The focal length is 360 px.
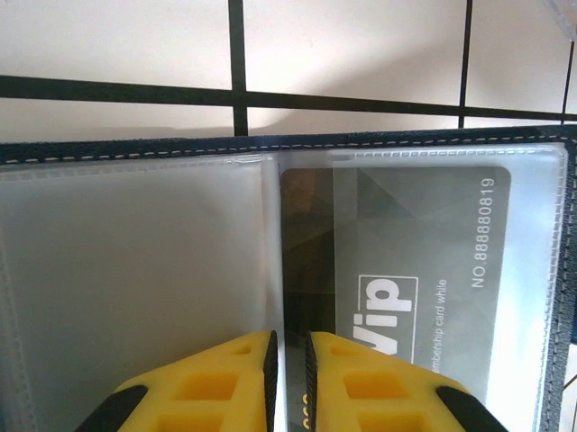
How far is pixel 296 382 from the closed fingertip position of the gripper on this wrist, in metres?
0.015

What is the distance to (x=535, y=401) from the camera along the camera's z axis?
8.8cm

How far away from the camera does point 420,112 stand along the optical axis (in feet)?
0.426

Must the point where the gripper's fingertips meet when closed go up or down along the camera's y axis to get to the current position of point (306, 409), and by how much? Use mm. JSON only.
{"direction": "down", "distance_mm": 20}

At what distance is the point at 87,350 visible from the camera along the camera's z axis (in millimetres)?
77

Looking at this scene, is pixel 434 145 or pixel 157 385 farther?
pixel 434 145

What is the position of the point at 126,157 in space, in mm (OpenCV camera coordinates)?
(-34, -13, 76)

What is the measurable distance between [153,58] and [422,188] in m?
0.069

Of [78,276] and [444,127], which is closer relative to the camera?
[78,276]

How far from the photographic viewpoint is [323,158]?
89mm

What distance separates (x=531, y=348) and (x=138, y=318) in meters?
0.095

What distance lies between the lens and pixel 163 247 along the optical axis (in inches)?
3.18

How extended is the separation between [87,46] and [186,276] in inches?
2.08

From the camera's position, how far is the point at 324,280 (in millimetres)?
96

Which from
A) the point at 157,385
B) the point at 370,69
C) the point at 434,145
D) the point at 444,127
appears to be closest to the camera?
the point at 157,385

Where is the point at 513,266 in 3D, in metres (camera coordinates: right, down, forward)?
(0.054, 0.012, 0.085)

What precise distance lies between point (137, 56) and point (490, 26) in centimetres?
14.3

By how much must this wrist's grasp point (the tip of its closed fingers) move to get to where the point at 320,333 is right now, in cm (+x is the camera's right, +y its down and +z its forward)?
(0.7, -0.6, -0.6)

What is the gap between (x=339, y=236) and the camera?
9.3 centimetres

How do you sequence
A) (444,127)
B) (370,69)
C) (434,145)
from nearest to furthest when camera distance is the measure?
(434,145) → (370,69) → (444,127)

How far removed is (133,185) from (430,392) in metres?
0.070

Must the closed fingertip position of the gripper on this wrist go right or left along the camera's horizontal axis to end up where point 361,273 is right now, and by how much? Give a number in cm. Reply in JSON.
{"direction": "right", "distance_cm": 1.8}

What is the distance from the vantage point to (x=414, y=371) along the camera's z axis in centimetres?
6.9

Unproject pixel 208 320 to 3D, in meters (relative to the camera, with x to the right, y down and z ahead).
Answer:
(-0.019, 0.025, 0.088)

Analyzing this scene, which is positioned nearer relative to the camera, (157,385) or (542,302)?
(157,385)

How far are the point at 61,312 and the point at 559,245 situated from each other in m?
0.110

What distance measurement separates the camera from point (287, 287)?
0.319 ft
